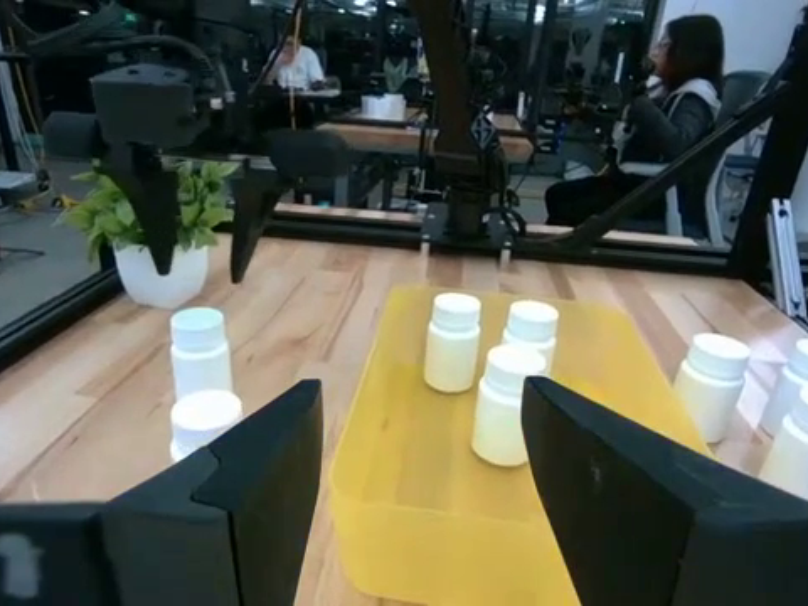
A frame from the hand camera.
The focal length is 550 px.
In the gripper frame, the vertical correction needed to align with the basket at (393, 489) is sixteen centimetres down.
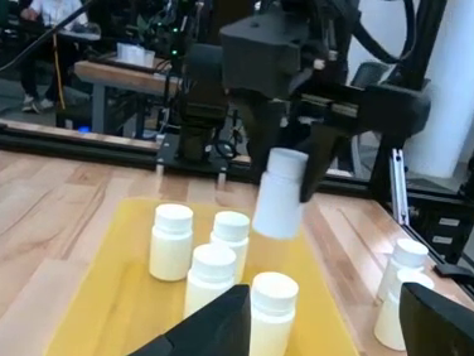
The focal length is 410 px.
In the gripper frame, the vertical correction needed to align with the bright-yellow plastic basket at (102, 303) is twelve centimetres down.
